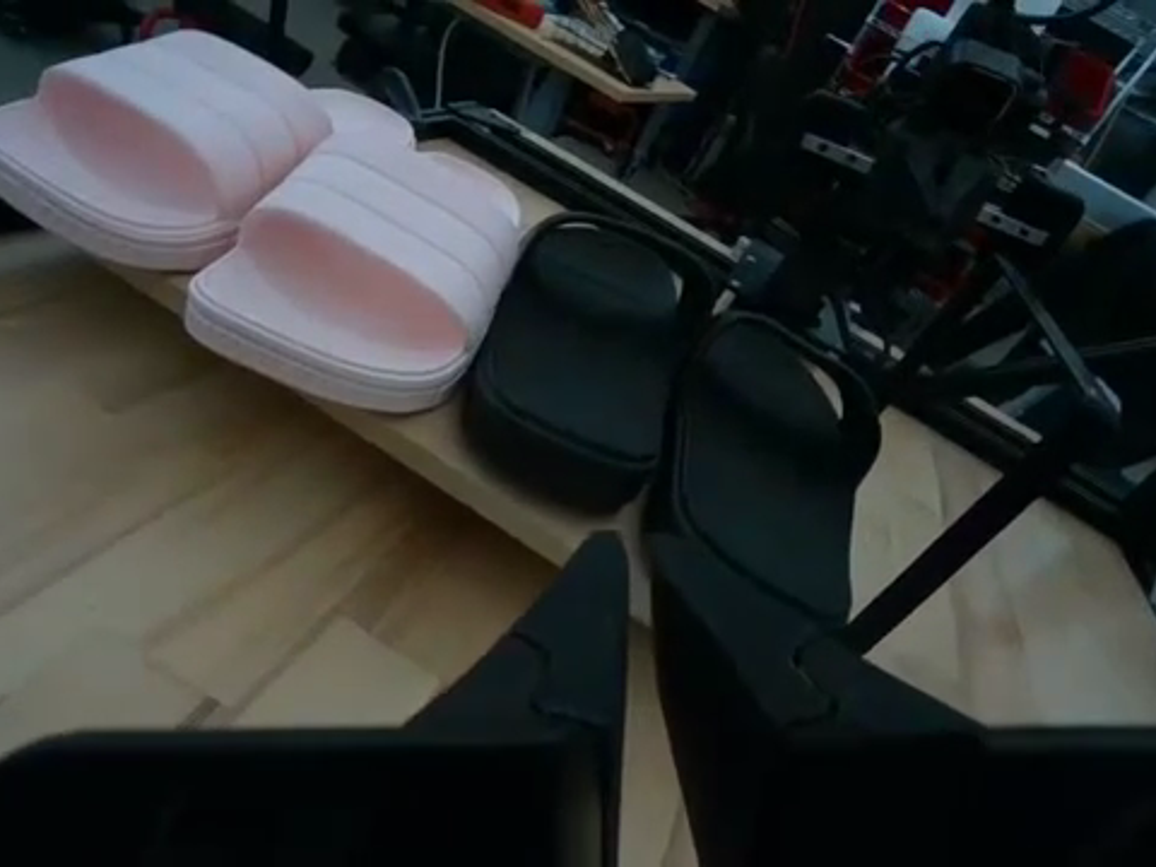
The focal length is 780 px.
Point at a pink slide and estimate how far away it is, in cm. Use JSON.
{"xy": [348, 299], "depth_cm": 29.0}
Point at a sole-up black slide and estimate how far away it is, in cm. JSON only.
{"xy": [608, 292], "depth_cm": 39.7}
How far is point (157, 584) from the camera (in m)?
0.254
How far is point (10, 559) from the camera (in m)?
0.238
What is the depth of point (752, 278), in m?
0.749
